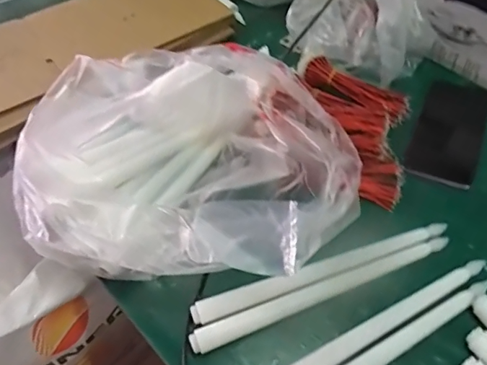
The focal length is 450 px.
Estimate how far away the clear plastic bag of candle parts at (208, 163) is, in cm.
44.5
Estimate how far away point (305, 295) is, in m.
0.400
